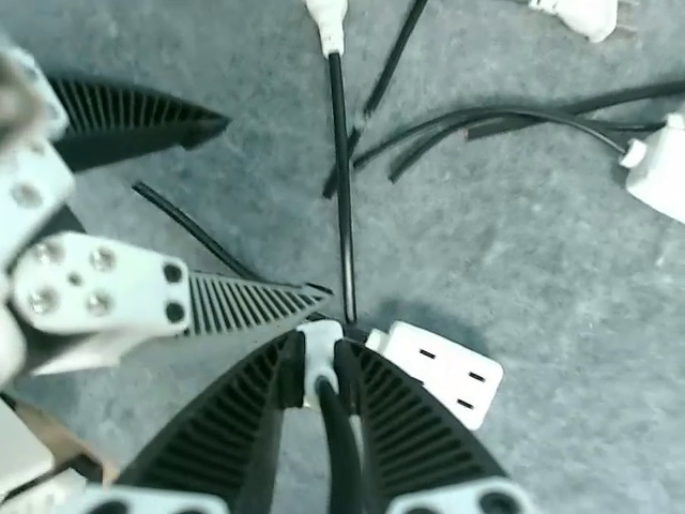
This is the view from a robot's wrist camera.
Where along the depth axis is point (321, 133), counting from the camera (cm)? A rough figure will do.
23
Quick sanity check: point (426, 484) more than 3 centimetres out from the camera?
yes
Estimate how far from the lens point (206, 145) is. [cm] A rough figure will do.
23
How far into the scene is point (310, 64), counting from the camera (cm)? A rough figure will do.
23
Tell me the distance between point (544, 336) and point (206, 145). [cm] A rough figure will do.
18
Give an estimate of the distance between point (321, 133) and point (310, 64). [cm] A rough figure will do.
3
